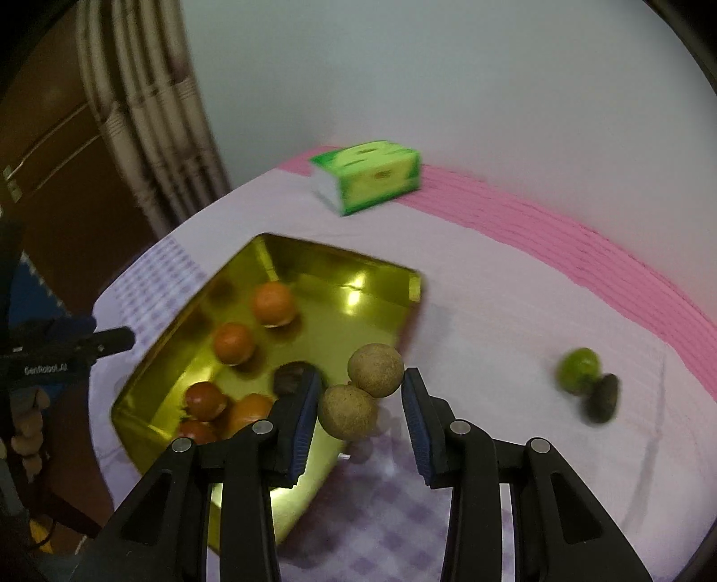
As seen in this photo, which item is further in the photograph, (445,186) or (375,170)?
(445,186)

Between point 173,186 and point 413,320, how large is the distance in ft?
3.72

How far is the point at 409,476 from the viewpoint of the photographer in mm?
156

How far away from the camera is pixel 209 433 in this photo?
16.4 centimetres

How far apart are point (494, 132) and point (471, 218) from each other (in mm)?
161

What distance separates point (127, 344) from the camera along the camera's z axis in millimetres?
153

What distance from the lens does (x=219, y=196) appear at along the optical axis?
3.387 feet

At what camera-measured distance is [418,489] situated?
15.0cm

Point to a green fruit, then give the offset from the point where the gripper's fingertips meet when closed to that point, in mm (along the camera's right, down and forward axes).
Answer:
[578,365], offset (165, 10, 28)

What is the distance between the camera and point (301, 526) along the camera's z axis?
138 millimetres

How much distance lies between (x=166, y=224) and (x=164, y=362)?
103.2cm

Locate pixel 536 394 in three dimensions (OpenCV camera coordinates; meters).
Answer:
(0.140, 0.071, 0.178)

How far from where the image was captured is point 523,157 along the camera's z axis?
1.044ft

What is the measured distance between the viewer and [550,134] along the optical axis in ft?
0.86

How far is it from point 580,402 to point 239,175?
3.924ft

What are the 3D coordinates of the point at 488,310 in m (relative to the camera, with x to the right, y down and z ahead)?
(0.118, 0.006, 0.234)

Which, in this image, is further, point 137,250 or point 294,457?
point 137,250

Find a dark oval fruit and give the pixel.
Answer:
[602, 398]

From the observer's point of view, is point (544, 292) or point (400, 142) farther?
point (400, 142)
